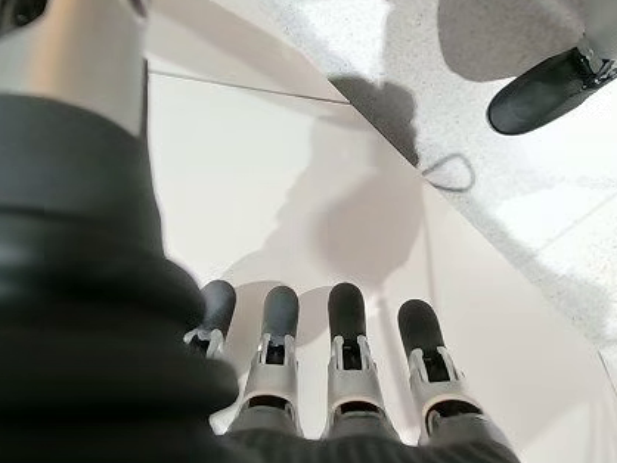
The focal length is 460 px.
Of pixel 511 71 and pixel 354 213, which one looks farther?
pixel 511 71

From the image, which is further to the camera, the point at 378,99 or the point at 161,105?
the point at 378,99

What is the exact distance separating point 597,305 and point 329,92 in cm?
41.4

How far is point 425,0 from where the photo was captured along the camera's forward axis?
574mm

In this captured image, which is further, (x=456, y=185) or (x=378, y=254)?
(x=456, y=185)

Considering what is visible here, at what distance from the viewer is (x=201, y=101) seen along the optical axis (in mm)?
257

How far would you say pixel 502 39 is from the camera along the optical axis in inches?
21.94

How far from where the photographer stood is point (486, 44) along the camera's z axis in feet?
1.850

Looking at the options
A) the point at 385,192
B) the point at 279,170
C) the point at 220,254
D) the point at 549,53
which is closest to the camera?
the point at 220,254

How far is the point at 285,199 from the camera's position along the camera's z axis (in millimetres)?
244

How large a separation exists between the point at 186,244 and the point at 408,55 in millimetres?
517

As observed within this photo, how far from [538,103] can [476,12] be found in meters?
0.134

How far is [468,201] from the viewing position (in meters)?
0.609

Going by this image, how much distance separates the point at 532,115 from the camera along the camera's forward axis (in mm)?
551

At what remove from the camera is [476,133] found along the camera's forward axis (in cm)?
59.0

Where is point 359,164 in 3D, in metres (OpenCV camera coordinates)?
(0.044, -0.058, 0.394)

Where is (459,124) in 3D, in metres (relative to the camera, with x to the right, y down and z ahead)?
(0.193, -0.137, 0.593)

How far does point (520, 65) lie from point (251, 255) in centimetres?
50.8

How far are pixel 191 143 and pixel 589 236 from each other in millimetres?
535

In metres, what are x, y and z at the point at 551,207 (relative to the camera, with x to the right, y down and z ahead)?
(0.297, -0.031, 0.582)

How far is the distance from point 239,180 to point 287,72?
0.260 metres

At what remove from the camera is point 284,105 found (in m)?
0.363

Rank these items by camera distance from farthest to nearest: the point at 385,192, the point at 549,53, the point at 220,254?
the point at 549,53
the point at 385,192
the point at 220,254
